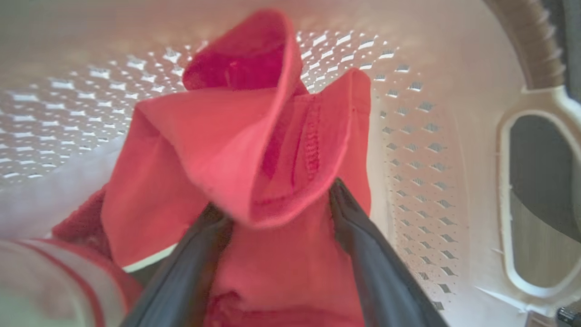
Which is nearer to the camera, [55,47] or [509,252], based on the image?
[509,252]

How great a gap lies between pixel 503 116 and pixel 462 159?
0.097 ft

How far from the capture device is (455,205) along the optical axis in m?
0.13

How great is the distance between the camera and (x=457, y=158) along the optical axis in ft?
0.38

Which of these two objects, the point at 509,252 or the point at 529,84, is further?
the point at 509,252

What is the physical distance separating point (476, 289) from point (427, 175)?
7.4cm

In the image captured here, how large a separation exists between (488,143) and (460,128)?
13 millimetres

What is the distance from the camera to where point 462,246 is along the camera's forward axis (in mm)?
130

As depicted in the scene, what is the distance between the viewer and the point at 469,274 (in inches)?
5.16

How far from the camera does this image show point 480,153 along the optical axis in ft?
0.34

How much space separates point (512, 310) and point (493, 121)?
0.348ft

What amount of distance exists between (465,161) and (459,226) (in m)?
0.04

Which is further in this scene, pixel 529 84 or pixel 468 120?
pixel 468 120

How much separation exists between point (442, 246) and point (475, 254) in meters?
0.02

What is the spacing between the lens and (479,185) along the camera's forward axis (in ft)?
0.36

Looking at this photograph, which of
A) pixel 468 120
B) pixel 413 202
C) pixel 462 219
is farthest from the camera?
pixel 413 202

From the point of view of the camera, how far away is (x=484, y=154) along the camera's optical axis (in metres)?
0.10

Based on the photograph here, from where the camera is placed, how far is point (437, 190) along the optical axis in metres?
0.13

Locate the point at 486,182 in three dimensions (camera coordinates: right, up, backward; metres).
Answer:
(0.099, -0.013, -0.108)

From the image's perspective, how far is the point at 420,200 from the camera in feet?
0.49

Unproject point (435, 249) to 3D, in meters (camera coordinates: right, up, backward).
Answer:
(0.100, -0.063, -0.148)

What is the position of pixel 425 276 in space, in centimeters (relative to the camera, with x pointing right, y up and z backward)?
(9.9, -8.7, -15.8)

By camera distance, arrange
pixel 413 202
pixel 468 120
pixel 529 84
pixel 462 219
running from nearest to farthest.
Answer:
pixel 529 84 < pixel 468 120 < pixel 462 219 < pixel 413 202
